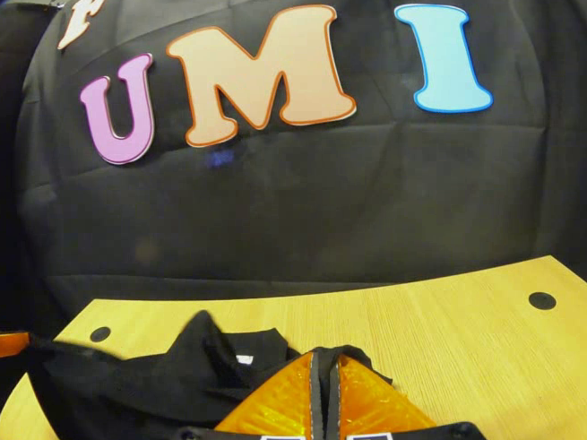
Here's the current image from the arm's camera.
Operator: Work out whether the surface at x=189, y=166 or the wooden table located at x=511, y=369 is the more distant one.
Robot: surface at x=189, y=166
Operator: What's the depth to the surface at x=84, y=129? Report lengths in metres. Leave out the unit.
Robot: 0.631
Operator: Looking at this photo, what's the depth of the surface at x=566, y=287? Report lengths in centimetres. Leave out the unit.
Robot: 38.0
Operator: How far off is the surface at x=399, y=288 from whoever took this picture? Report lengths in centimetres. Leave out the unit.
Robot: 52.4
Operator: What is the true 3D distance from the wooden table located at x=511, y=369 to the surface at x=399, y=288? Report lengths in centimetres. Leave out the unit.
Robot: 28.6
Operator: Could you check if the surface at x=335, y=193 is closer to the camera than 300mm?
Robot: Nope
